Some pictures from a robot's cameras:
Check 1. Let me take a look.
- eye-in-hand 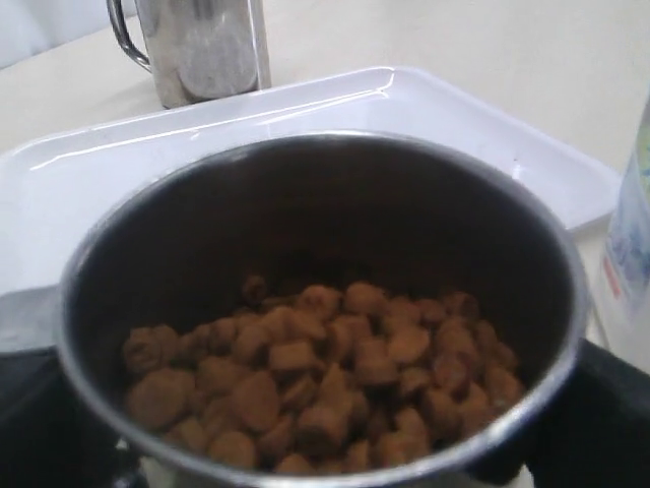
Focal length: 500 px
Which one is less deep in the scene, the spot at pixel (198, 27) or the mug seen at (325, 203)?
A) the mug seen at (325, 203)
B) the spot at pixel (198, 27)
A)
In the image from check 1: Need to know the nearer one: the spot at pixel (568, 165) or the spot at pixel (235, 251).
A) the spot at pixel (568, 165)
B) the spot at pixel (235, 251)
B)
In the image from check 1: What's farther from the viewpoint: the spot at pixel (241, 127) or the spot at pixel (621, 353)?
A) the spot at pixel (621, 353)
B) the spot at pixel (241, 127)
B)
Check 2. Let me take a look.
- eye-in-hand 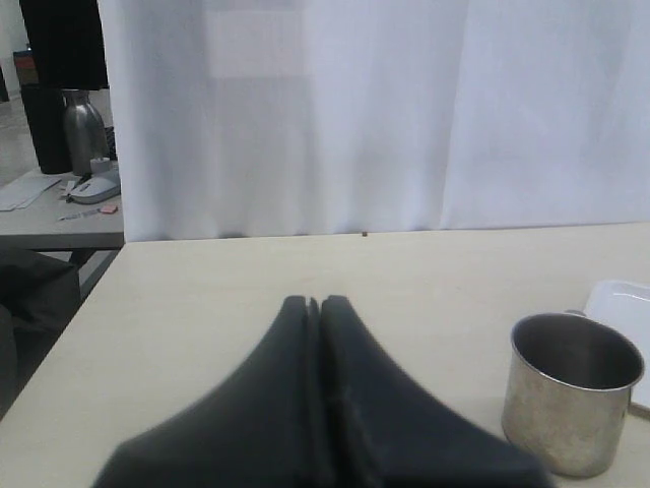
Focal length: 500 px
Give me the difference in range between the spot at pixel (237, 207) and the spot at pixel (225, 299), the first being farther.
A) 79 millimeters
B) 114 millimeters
B)
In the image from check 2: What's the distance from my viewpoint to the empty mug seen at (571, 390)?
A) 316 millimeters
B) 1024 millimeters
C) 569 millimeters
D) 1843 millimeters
A)
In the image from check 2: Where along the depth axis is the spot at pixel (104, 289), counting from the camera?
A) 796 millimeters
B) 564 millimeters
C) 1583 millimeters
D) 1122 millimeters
B)
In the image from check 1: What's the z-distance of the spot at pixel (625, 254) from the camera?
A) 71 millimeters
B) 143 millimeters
B)
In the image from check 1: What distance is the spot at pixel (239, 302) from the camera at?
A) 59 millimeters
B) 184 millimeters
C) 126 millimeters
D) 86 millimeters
C)
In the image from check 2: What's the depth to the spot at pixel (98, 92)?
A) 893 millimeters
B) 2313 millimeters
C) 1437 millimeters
A)
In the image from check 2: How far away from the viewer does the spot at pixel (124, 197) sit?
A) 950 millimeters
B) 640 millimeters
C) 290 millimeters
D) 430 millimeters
B)
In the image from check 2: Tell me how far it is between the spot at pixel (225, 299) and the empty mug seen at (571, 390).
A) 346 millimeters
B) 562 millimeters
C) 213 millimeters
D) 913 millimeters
A)
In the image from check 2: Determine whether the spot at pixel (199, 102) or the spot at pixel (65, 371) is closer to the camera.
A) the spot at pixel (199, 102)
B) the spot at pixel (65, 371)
B)
